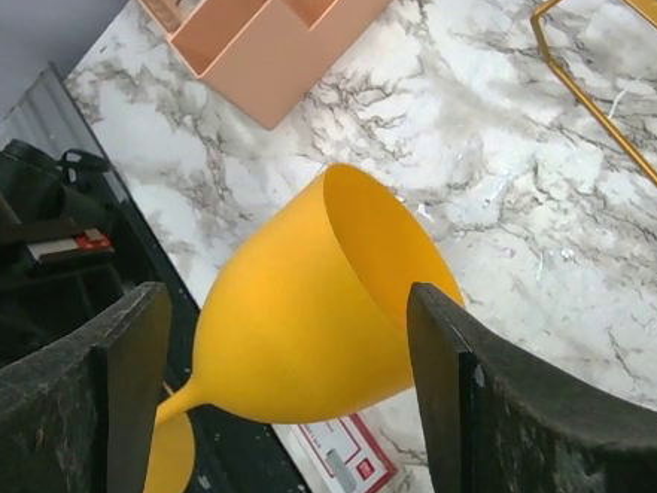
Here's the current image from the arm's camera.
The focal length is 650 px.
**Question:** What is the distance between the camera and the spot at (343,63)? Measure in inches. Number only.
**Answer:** 20.3

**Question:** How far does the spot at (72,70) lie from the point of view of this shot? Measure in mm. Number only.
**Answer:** 792

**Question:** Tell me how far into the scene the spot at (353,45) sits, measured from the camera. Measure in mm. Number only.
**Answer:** 516

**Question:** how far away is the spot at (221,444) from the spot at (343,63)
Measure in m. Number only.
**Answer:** 0.305

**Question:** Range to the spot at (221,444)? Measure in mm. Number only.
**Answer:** 462

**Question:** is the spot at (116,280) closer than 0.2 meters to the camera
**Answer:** no

